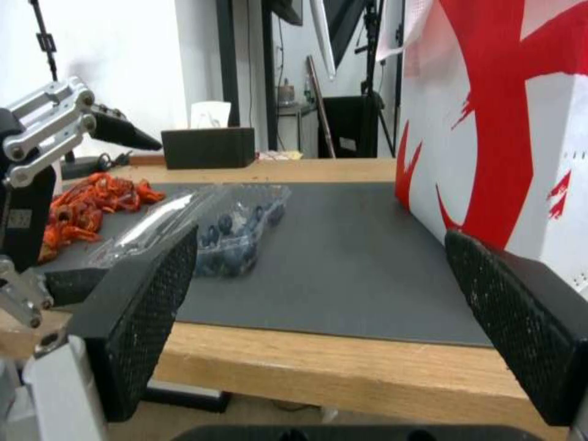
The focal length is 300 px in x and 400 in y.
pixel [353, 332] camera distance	22.4 centimeters
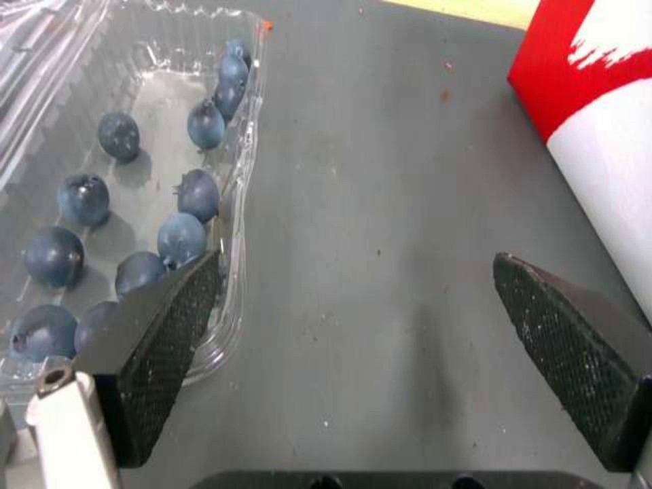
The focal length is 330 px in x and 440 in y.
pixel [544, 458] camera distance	12.9 centimeters
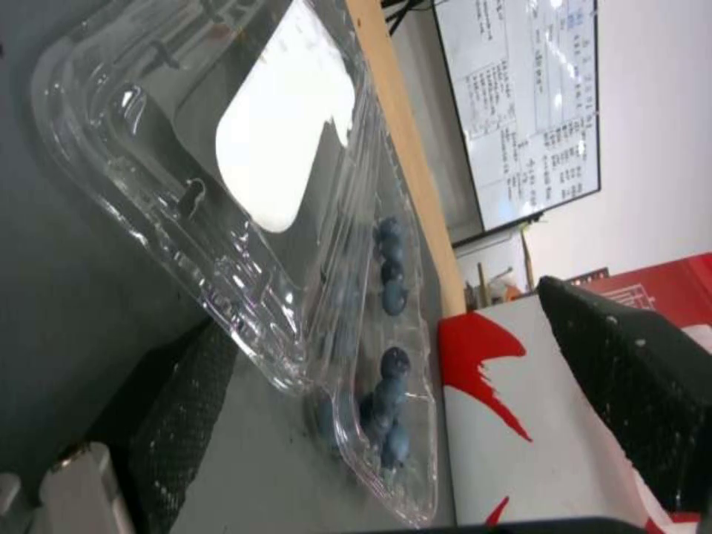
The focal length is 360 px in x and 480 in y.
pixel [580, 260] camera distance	311.1 centimeters
